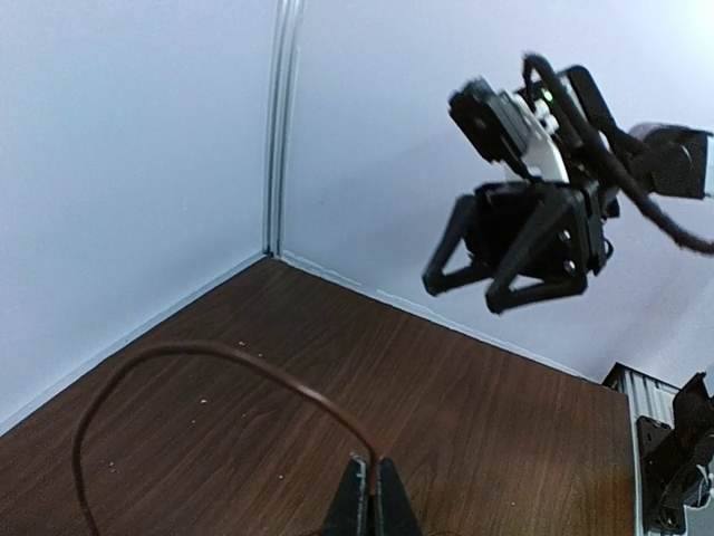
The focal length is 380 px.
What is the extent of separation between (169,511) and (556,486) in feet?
1.384

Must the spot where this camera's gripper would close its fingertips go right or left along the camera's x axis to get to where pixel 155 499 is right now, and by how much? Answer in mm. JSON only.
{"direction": "left", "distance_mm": 209}

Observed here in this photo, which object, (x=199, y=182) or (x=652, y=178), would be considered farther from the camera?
(x=199, y=182)

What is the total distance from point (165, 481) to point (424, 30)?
666mm

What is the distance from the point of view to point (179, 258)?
0.548m

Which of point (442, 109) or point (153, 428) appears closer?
point (153, 428)

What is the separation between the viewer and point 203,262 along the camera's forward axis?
0.607 metres

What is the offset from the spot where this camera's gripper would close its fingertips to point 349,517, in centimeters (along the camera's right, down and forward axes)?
(-0.4, -0.6, -2.9)

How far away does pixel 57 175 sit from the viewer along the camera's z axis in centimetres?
31.8

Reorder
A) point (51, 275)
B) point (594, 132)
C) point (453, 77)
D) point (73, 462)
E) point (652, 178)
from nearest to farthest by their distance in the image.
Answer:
point (652, 178) < point (594, 132) < point (73, 462) < point (51, 275) < point (453, 77)

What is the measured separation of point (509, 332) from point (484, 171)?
28.1 centimetres

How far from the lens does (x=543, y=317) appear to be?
22.99 inches

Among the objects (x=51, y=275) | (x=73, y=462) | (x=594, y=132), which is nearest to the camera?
(x=594, y=132)

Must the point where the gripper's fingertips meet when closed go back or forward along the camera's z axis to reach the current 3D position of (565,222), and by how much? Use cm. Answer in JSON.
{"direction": "forward", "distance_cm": 10.3}

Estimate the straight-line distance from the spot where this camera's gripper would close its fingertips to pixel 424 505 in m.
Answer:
0.305

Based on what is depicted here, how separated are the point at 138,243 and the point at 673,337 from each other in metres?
0.858

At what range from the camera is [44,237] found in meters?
0.324

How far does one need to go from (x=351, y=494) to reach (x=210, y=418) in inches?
14.90

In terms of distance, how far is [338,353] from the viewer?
51.7 cm

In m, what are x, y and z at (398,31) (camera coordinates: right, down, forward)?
(0.050, -0.379, 0.489)

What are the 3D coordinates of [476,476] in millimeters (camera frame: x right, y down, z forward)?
(124, 220, 369)

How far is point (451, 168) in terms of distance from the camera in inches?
21.75

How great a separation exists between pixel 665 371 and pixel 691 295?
15.6cm

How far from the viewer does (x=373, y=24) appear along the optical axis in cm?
49.8

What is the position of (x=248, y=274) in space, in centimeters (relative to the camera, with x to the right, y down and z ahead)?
(-21.2, -0.9, 65.2)

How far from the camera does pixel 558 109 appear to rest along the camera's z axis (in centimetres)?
24.0

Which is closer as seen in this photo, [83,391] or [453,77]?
[83,391]
